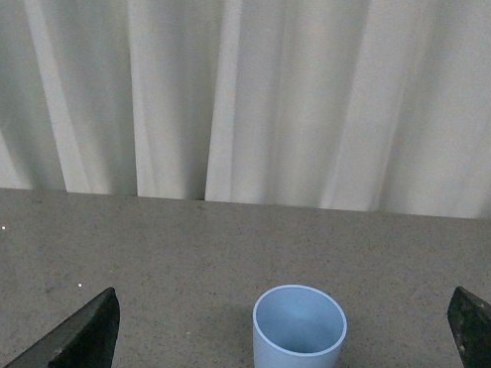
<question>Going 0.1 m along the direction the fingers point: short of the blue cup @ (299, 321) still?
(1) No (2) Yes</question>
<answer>2</answer>
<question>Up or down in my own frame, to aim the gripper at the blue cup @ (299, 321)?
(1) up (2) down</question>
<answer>2</answer>
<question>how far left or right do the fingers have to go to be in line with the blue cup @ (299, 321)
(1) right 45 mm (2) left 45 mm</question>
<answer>1</answer>
